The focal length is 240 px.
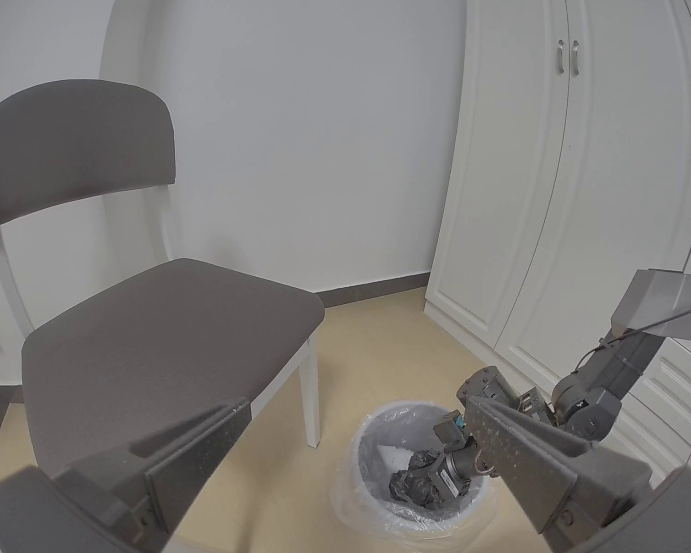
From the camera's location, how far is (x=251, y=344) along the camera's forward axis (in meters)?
0.247

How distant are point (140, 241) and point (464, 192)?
1.100 metres

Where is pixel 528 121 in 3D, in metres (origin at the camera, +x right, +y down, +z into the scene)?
(0.534, -0.463, 0.512)

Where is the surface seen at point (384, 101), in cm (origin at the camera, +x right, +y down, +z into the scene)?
(14.8, -68.1, 79.5)

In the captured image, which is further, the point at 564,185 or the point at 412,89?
the point at 412,89

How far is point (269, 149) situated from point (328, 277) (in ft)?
1.830

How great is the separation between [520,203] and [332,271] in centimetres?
75.5

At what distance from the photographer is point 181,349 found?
223 mm

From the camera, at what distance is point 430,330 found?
98.4 cm

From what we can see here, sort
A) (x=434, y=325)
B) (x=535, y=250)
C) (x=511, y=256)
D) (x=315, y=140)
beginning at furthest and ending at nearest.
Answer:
(x=434, y=325) → (x=315, y=140) → (x=511, y=256) → (x=535, y=250)

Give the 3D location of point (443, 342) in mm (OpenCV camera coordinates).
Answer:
(404, 272, 916)

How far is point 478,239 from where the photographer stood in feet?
2.521

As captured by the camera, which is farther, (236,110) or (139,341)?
(236,110)

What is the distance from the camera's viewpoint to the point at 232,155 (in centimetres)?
67.6

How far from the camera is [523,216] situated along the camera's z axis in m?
0.599

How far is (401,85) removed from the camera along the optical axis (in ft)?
2.581

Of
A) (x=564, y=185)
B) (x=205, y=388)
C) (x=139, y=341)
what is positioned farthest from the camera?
(x=564, y=185)

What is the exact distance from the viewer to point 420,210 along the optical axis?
1.095 m

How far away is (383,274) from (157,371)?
1.046 metres

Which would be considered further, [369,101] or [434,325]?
[434,325]

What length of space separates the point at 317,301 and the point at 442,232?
2.471 ft

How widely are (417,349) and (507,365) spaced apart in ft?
1.132

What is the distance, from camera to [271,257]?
34.79 inches
